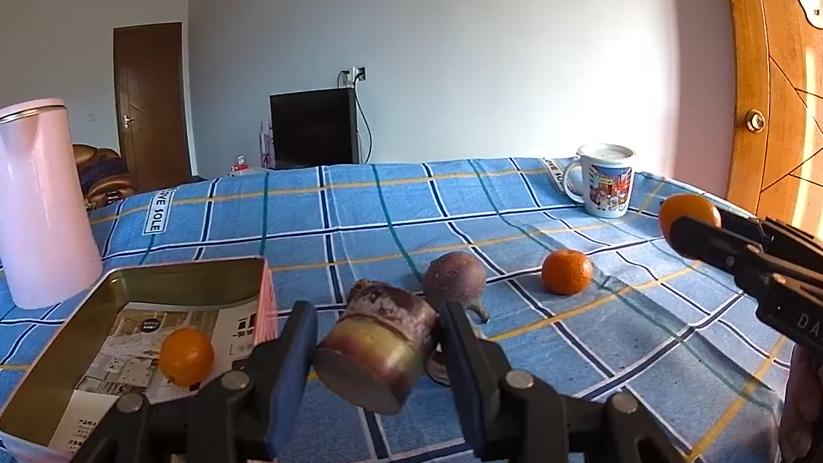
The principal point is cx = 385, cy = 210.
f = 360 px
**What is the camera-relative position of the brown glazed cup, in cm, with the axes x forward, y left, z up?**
[9.3, 0.0, -3.7]

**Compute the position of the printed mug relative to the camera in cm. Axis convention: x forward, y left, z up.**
[44.9, -33.0, 5.4]

